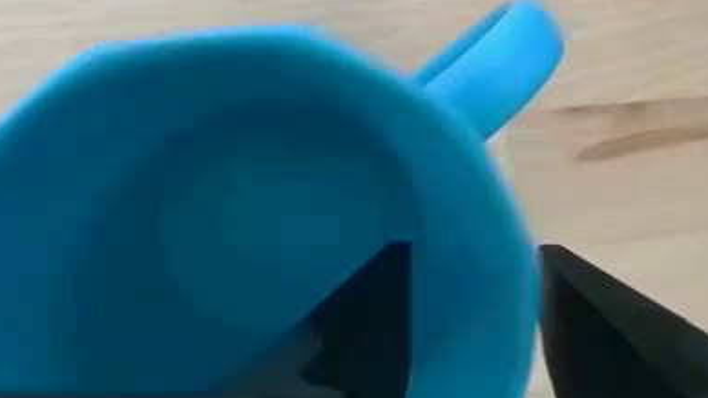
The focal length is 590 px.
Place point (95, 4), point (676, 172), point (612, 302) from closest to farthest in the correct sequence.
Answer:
point (612, 302) < point (95, 4) < point (676, 172)

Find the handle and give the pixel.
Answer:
(495,53)

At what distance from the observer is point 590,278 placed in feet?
0.286

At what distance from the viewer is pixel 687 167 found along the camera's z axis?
20.1cm

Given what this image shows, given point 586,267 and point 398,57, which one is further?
point 398,57

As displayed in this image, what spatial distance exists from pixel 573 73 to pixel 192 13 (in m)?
0.122

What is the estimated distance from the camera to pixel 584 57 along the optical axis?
0.190 meters

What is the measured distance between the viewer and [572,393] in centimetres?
8.6

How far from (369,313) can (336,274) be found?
10.3cm

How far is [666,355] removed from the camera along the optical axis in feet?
0.208

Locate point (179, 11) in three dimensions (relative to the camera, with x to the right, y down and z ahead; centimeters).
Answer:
(-5.0, -5.5, 17.7)

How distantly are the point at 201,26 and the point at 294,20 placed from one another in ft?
0.088

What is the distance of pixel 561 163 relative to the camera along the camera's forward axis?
0.643 ft

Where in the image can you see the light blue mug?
(190,238)

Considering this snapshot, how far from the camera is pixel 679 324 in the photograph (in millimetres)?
71

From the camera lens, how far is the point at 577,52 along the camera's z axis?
0.190 metres

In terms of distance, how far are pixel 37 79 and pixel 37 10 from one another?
0.063 ft

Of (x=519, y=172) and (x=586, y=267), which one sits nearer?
(x=586, y=267)

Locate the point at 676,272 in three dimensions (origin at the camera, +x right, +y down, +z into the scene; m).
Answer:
(0.119, 0.028, 0.207)
